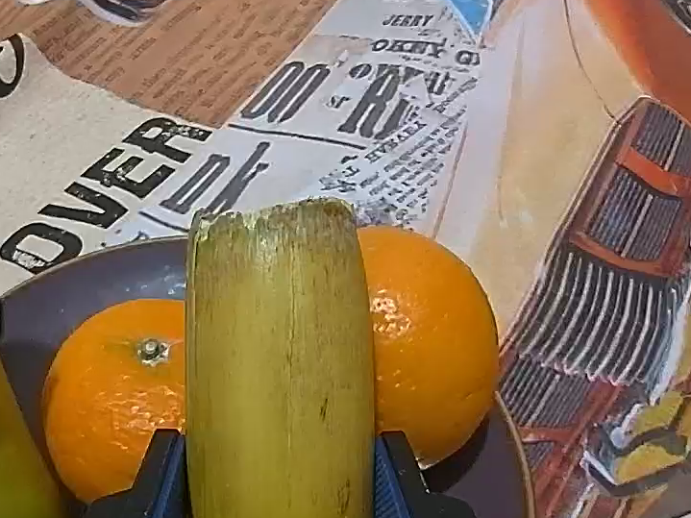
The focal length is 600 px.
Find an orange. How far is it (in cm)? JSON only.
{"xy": [432, 321], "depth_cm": 13.3}
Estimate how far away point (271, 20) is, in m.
0.354
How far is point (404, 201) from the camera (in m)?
0.249
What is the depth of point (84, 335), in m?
0.153
